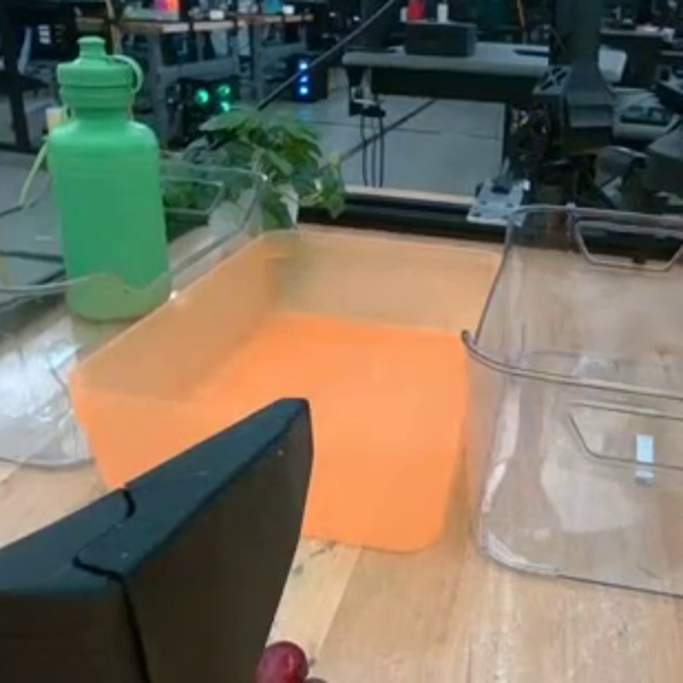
Q1. Tell me how far into the scene the bottle @ (100, 151) sits, measured from the camera. I need it in meters. No need to be exact. Number only.
A1. 0.48

Q2. Please, the length of the bottle @ (100, 151) in meters? No need to be exact. Number only.
A2. 0.20

